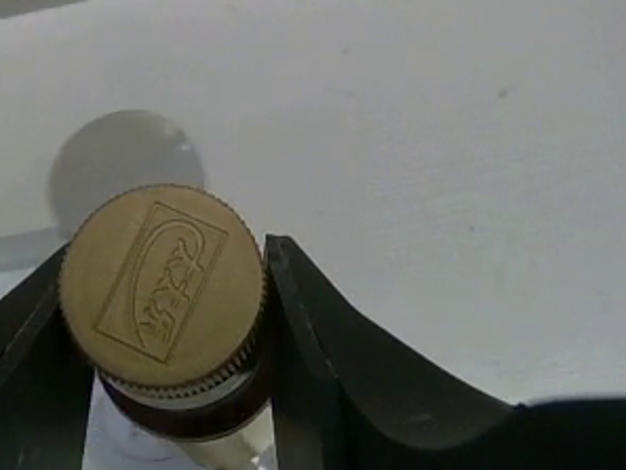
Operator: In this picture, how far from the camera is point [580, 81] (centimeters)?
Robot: 49.0 centimeters
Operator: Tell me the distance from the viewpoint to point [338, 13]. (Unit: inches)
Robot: 20.6 inches
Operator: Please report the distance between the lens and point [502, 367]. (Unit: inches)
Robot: 16.6 inches
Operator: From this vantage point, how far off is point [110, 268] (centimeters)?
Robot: 11.1 centimeters
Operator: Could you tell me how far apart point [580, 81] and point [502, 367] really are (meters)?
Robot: 0.178 meters
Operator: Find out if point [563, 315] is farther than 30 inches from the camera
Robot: no
